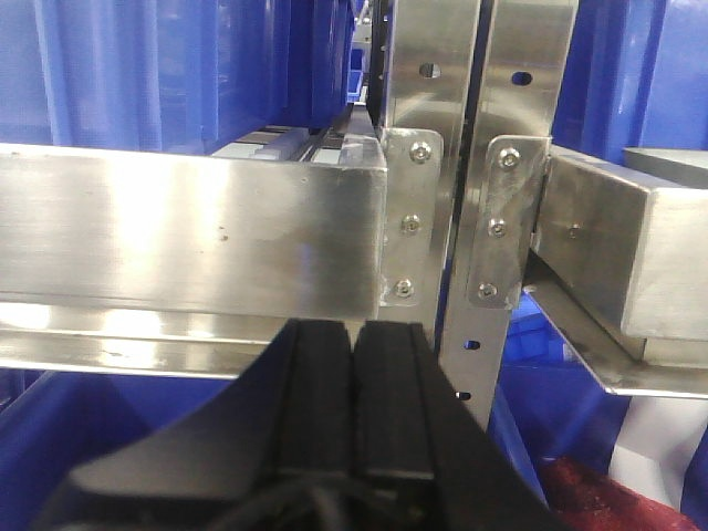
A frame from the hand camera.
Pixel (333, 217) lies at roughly 0.226 metres from the camera.
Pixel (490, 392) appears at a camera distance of 0.426 metres.
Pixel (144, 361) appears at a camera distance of 0.245 metres.
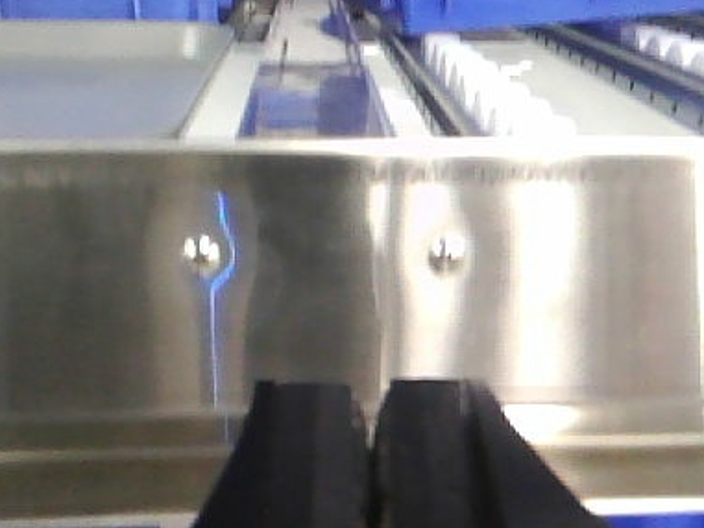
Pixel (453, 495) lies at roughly 0.091 metres from the camera.
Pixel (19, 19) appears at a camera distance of 0.448 metres.
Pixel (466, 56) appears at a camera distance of 0.489 metres.
